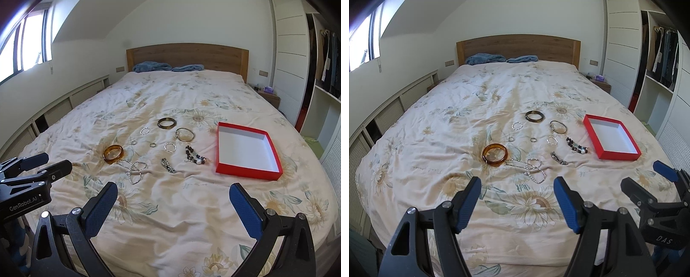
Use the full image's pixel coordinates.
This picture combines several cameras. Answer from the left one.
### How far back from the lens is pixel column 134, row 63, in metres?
1.730 metres

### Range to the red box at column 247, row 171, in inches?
11.7 inches

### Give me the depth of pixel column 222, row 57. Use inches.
58.5 inches

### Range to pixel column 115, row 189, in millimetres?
100 millimetres

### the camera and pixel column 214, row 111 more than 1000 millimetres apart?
no

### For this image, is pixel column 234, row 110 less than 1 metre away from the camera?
yes

